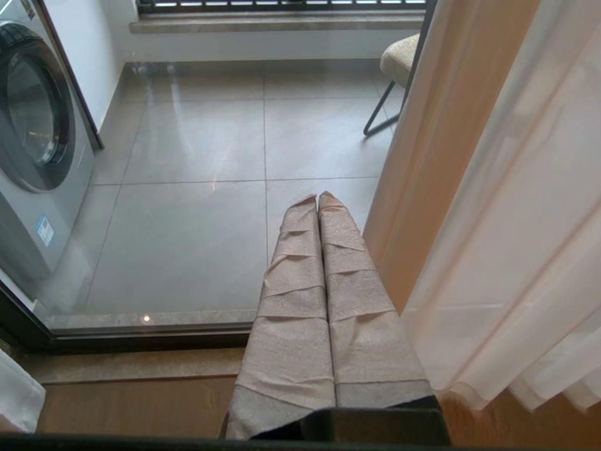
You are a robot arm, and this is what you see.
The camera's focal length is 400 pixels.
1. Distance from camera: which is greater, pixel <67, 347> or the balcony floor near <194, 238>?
the balcony floor near <194, 238>
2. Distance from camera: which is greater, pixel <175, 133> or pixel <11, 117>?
pixel <175, 133>
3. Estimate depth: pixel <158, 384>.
43.1 in
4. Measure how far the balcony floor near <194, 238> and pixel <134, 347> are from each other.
16.3 in
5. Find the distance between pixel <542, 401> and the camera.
42.3 in
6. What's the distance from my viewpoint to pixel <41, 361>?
43.3 in
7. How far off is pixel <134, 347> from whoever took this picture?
44.8 in
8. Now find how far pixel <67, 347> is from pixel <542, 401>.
50.8 in
